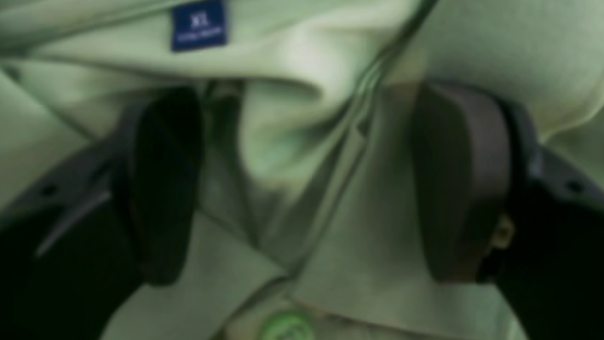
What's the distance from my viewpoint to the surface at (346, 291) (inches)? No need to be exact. Approximately 4 in.
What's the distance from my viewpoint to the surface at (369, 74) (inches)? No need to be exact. Approximately 4 in.
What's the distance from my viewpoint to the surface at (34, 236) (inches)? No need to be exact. Approximately 3 in.
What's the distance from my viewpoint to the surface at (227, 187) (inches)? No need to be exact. Approximately 5 in.
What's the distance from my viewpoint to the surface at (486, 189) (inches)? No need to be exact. Approximately 3 in.
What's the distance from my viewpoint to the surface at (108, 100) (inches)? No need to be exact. Approximately 5 in.
